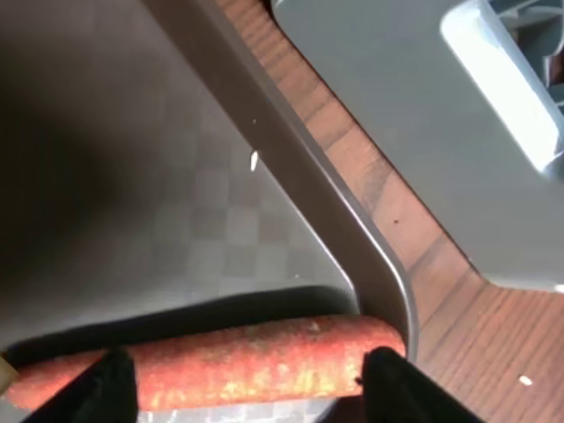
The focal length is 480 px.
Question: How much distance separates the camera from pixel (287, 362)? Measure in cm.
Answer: 14.9 cm

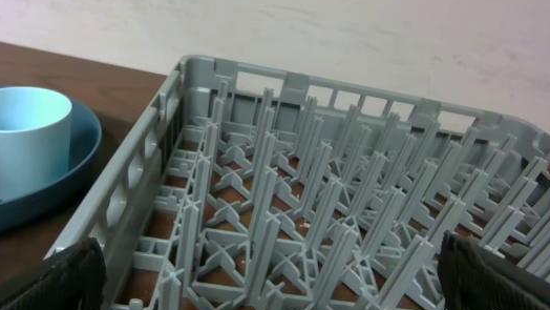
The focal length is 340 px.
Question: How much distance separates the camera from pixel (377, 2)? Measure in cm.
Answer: 52.7 cm

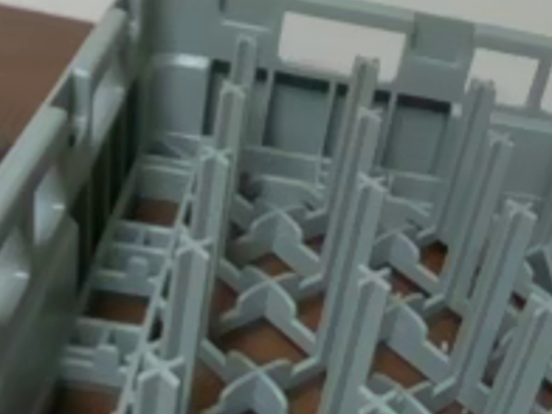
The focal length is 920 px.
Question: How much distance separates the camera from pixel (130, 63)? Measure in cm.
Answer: 40.3 cm

